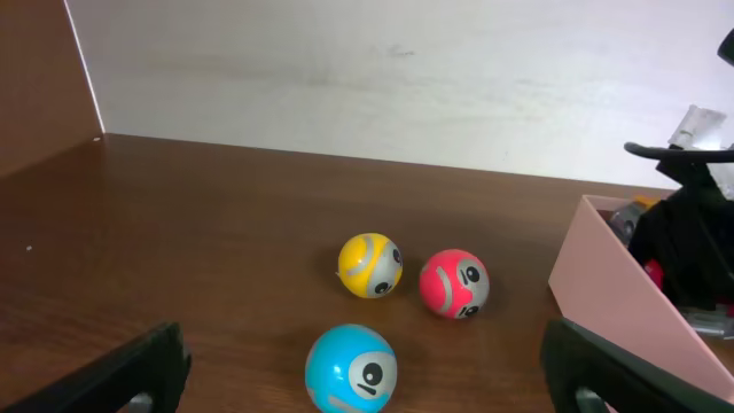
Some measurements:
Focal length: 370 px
At what distance from the camera does pixel (x=240, y=255) appear (centimeters)? About 39.9cm.
If I drew a straight line from pixel (x=512, y=20) to pixel (x=134, y=171), how long would it be (centimeters)? About 60.1cm apart.
How far away from the viewer does pixel (x=696, y=232) sit (centimeters)? Approximately 22.5cm.
